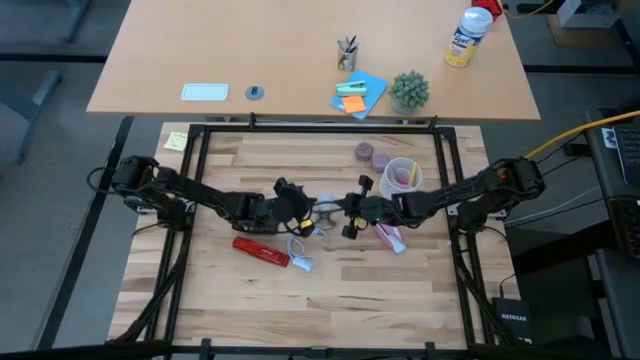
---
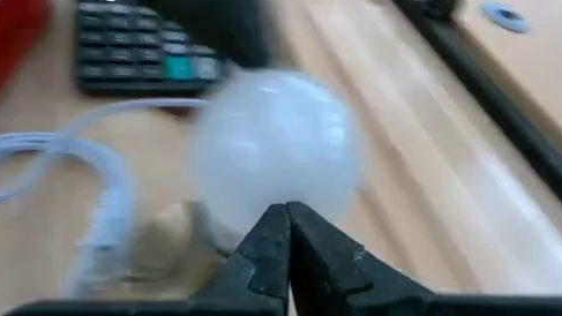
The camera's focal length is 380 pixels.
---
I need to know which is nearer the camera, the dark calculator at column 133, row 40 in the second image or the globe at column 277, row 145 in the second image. globe
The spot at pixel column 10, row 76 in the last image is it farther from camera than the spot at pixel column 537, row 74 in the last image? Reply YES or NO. NO
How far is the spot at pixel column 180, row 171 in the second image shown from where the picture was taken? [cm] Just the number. 25.9
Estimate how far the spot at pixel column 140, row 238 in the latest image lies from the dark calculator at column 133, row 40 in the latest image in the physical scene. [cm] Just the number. 16.6
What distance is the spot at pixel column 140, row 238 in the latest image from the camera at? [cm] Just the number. 22.2
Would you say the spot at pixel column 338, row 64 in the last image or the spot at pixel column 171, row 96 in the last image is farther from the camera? spot at pixel column 338, row 64 in the last image
